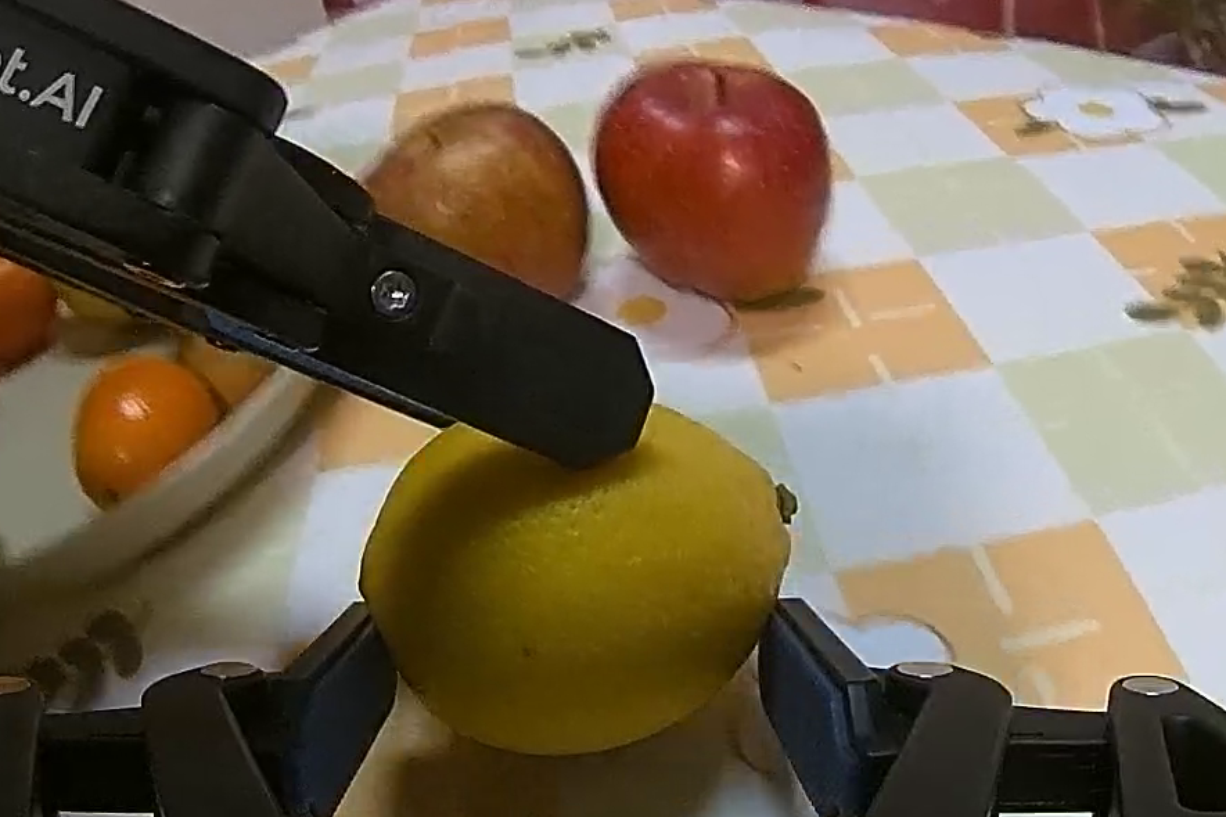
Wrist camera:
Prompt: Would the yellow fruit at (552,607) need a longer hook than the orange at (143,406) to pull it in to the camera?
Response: No.

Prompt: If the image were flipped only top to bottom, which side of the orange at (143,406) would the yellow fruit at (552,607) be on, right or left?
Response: Right.

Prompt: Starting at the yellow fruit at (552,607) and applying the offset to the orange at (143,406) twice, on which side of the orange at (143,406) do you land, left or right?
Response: Left.

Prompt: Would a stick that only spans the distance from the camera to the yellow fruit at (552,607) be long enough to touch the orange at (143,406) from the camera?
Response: No.

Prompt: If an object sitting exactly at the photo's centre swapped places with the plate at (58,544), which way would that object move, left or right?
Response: Left.

